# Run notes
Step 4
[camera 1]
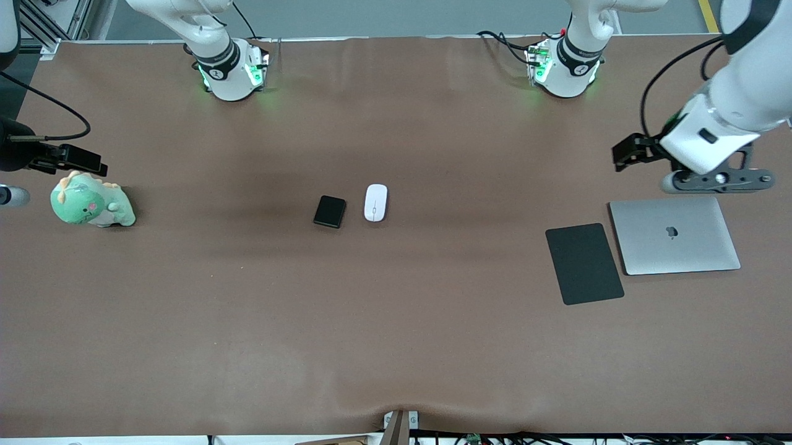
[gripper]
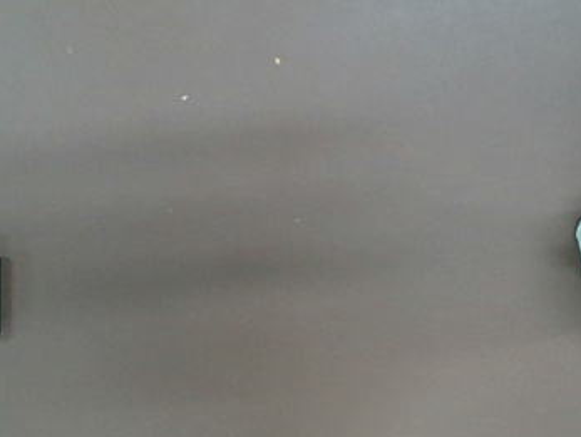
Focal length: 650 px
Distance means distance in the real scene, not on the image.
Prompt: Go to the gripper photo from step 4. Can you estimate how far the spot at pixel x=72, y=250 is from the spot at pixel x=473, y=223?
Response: 35.7 centimeters

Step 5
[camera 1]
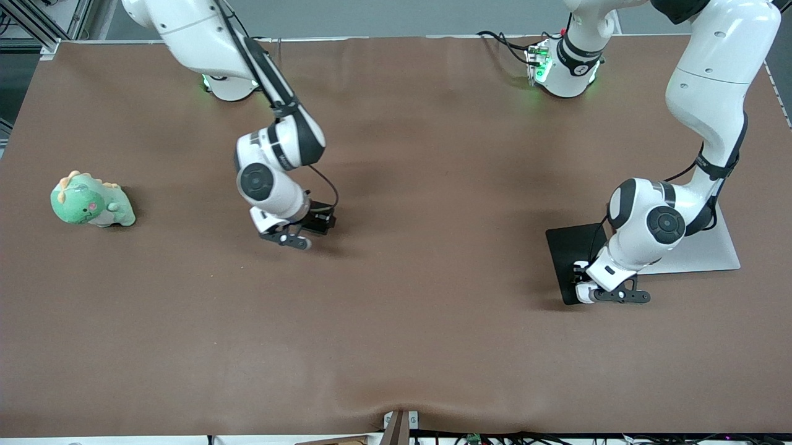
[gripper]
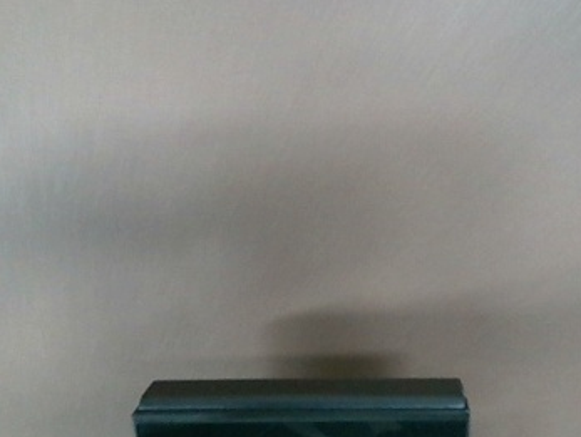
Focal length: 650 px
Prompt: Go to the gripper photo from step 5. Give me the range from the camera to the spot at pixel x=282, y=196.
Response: 17.4 centimeters

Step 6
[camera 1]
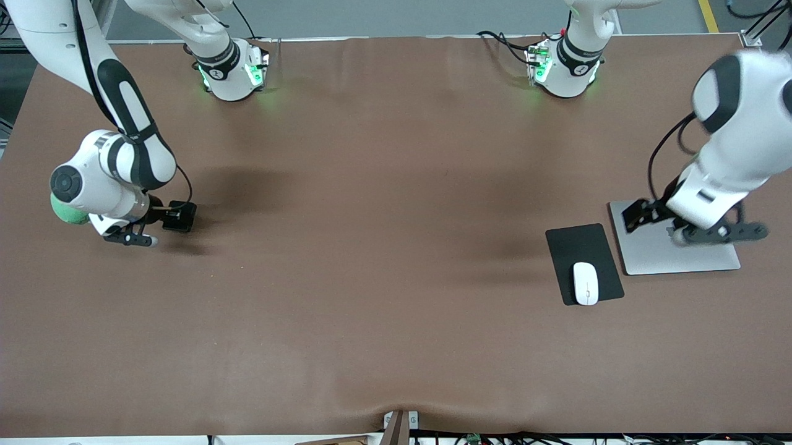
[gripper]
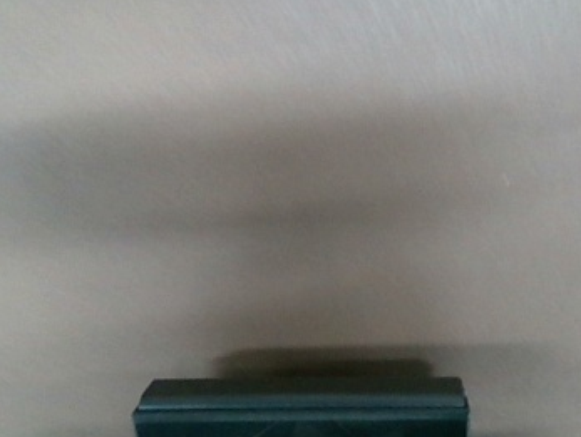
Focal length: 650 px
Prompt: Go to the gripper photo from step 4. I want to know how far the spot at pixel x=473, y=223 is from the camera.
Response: 55.4 centimeters

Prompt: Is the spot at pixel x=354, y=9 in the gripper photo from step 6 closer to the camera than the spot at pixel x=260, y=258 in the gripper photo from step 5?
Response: yes

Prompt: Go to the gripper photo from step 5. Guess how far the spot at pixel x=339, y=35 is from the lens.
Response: 16.3 centimeters

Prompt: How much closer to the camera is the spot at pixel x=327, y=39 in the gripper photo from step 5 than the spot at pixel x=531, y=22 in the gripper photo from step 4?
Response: 34.5 centimeters

